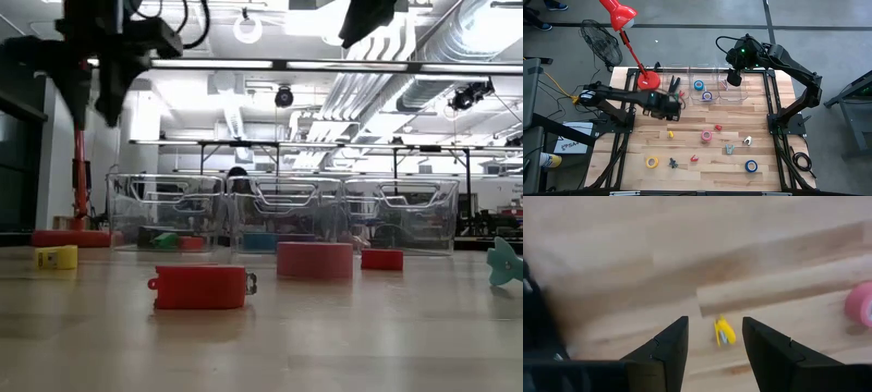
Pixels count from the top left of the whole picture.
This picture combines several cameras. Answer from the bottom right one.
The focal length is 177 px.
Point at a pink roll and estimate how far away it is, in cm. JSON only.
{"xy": [860, 304], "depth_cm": 24.0}
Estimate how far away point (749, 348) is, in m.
0.090
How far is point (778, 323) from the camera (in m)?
0.269
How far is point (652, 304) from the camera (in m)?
0.254
